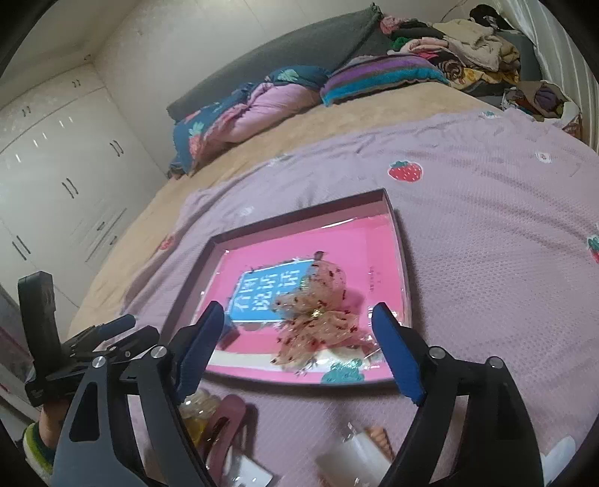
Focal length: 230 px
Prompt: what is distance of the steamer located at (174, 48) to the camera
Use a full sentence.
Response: I don't see any steamer in this image.

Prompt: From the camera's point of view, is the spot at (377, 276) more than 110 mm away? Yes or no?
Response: Yes

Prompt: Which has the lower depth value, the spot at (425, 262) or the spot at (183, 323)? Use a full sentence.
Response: Between the spot at (425, 262) and the spot at (183, 323), the one that comes first in depth is the spot at (425, 262).

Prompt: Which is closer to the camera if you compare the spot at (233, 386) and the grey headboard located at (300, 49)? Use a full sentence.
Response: Comparing the spot at (233, 386) with the grey headboard located at (300, 49), the nearer to the camera is the spot at (233, 386).

